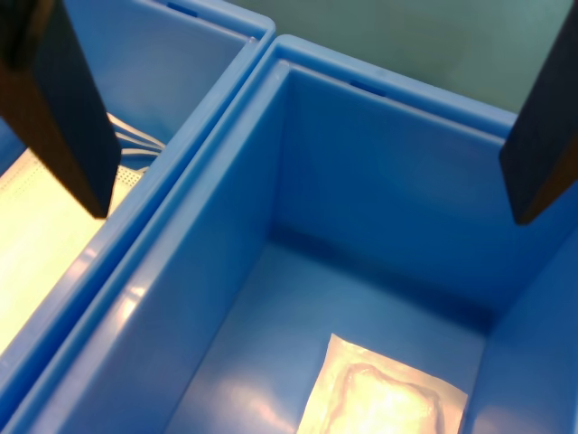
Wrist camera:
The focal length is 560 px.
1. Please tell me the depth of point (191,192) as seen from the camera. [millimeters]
186 mm.
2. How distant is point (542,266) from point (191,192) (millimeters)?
159 mm.
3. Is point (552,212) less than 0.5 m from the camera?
Yep.
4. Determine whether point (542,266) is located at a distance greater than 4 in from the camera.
Yep.
